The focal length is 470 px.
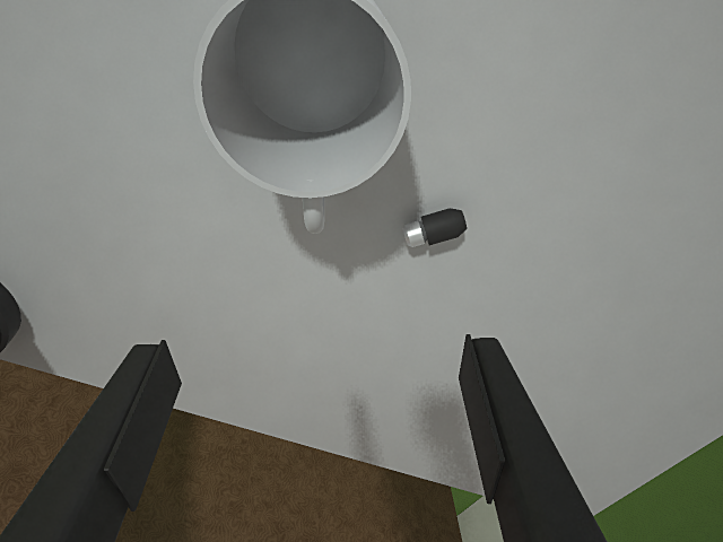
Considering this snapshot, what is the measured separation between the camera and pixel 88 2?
0.780 ft

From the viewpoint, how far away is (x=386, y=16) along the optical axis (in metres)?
0.249

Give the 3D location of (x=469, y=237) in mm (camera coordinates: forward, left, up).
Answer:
(334, -77, 24)

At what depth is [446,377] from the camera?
16.55 inches

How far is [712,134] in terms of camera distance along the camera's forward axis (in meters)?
0.298

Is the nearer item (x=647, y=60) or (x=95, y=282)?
(x=647, y=60)

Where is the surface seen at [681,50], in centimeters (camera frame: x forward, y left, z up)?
(26.7, -18.3, 12.6)

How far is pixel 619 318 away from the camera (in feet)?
1.277

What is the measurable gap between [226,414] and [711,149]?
43.2cm

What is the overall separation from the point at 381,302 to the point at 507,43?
195 mm

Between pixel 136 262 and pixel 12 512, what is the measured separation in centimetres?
38.3

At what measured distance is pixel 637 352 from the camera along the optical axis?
41.5cm

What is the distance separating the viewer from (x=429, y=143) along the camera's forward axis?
0.291m

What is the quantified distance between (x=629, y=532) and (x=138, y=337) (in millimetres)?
2626

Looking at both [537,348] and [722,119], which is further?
[537,348]

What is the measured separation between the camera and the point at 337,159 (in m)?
0.240

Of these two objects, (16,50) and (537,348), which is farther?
(537,348)
